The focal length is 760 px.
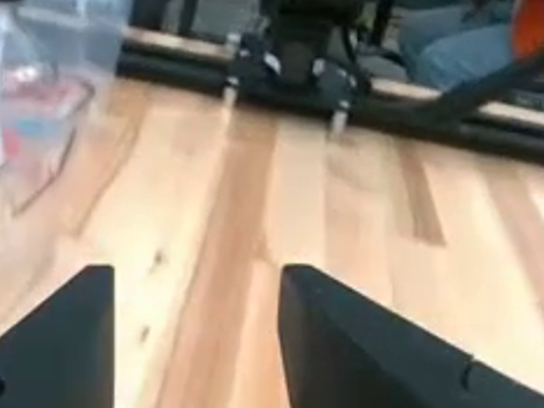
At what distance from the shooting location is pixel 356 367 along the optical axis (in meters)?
0.081

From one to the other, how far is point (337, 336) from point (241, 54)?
0.753m

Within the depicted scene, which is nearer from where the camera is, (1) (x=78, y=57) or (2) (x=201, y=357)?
(2) (x=201, y=357)

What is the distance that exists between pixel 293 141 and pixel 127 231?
0.247 m

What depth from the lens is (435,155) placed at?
2.444ft

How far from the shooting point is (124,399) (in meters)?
0.356

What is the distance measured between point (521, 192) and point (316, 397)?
64.5 centimetres

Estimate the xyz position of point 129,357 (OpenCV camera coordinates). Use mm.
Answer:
(-73, 79, 382)

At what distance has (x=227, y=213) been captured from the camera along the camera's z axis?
548 millimetres

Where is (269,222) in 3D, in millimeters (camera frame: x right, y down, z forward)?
(-4, 13, 547)

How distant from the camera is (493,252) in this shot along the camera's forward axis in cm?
58.6

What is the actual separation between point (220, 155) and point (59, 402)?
57.4 cm

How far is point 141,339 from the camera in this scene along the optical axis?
398 mm

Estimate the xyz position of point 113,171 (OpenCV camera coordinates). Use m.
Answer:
(-0.121, -0.025, 0.564)

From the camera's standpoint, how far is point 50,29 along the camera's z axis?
0.453 m

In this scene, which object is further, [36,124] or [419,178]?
[419,178]

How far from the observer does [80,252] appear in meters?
0.456

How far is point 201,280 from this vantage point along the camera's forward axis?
462 mm

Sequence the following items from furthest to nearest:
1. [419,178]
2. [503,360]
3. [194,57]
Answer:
1. [194,57]
2. [419,178]
3. [503,360]

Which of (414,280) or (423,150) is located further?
(423,150)

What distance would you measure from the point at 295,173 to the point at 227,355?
10.07 inches

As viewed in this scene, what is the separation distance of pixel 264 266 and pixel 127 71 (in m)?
0.351

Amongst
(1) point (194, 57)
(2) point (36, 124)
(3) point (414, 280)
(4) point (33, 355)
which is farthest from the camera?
(1) point (194, 57)
